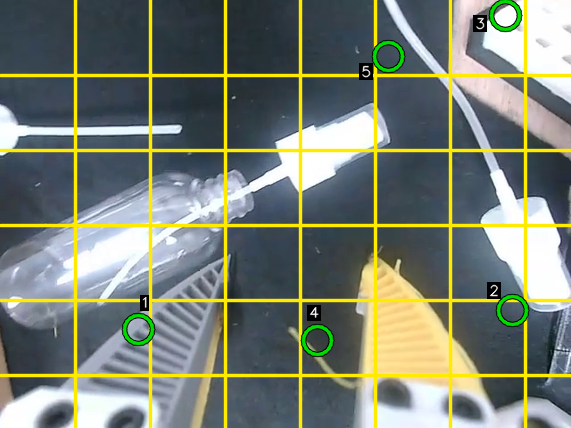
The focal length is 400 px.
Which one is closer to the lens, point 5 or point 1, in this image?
point 1
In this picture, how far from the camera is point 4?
It's 19.6 cm away.
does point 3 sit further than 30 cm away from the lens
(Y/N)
N
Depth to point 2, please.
I'd say 17.3 cm.
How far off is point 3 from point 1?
They're about 16.5 cm apart.
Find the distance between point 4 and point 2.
About 8.6 cm, straight-line.
